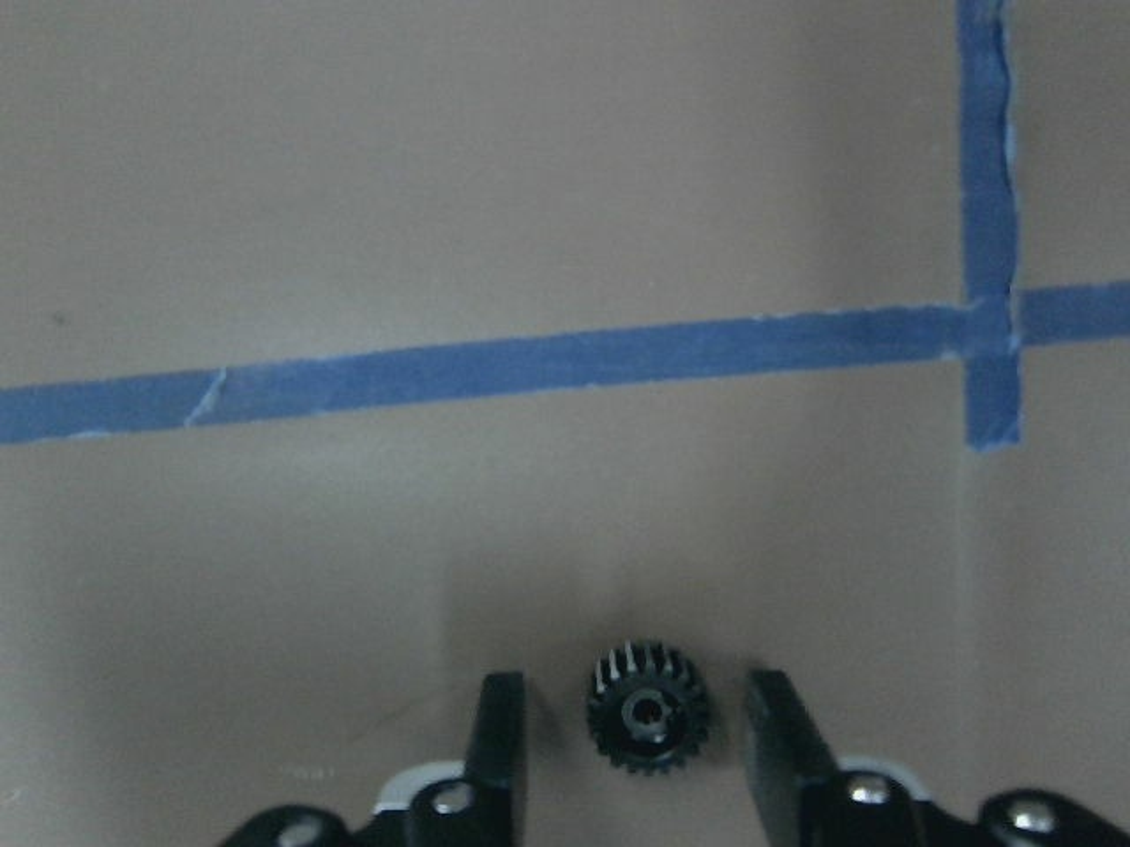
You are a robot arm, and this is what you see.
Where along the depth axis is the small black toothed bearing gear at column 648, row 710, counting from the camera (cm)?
~14.8cm
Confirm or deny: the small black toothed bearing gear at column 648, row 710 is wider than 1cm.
yes
